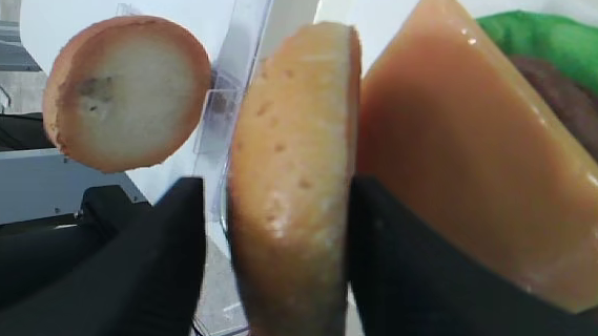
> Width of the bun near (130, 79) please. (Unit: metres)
0.090 m.
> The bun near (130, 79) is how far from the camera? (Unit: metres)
0.277 m.
